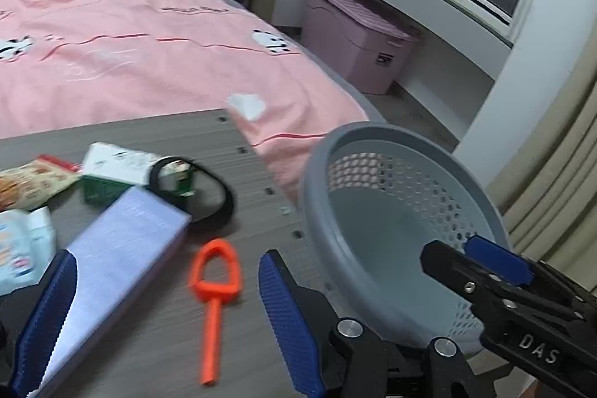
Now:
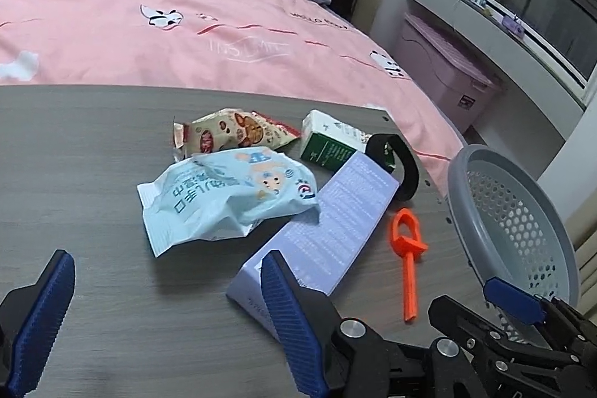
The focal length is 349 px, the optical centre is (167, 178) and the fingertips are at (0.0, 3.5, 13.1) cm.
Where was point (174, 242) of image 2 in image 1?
out of view
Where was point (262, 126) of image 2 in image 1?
[20, 183]
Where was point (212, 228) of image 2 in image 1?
out of view
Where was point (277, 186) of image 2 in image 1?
[3, 261]
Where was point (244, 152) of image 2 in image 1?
out of view
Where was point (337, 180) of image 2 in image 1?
[90, 235]
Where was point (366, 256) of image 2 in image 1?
[141, 315]
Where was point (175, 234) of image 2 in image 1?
out of view
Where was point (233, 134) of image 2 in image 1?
out of view
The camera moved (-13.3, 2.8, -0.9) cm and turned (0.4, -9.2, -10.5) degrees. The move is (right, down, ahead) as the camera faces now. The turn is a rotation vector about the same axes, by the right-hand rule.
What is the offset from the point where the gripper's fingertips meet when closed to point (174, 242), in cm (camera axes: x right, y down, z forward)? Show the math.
Match in image 1: out of view, so can't triangulate
Depth by eye ~ 16.7 cm
Right of the camera = (x - centre x) * depth / focal length = (174 - 167) * 16.7 / 349 = 0.3 cm
Down from the camera = (y - centre y) * depth / focal length = (242 - 178) * 16.7 / 349 = 3.1 cm
From the fingertips = (right, down, depth) - fingertips = (0.3, 3.1, 16.7) - (0.0, 3.5, 13.1) = (0.3, -0.4, 3.6) cm
Is that point where the fingertips would close? no
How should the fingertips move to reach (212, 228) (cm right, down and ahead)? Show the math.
Match in image 1: out of view, so can't triangulate
Depth by eye ~ 17.1 cm
Right of the camera = (x - centre x) * depth / focal length = (212 - 167) * 17.1 / 349 = 2.2 cm
Down from the camera = (y - centre y) * depth / focal length = (228 - 178) * 17.1 / 349 = 2.4 cm
From the fingertips = (right, down, depth) - fingertips = (2.2, 2.4, 17.1) - (0.0, 3.5, 13.1) = (2.2, -1.1, 4.0) cm
Is that point where the fingertips would close? no
